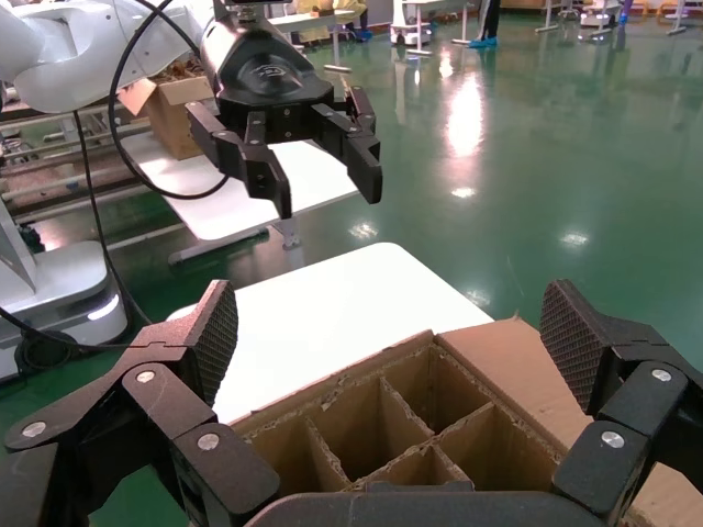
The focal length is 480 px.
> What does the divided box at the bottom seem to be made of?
Brown corrugated cardboard
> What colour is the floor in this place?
The floor is a shiny green.
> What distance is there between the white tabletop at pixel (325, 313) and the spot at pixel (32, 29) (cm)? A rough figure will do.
67 centimeters
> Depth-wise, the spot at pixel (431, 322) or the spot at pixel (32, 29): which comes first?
the spot at pixel (32, 29)
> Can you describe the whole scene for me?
A dark gripper reaches over an open box split into compartments, next to a pale table. Across from it is a white robot arm with a black gripper of its own, and behind that a large, glossy-floored room stretches away with more tables and a few people's legs in view.
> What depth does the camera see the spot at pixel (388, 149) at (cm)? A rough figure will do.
386 centimeters
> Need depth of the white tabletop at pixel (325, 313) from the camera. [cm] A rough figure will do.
101 centimeters
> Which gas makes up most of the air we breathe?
Nitrogen
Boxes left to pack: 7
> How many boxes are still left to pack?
There are 7 boxes left to pack.
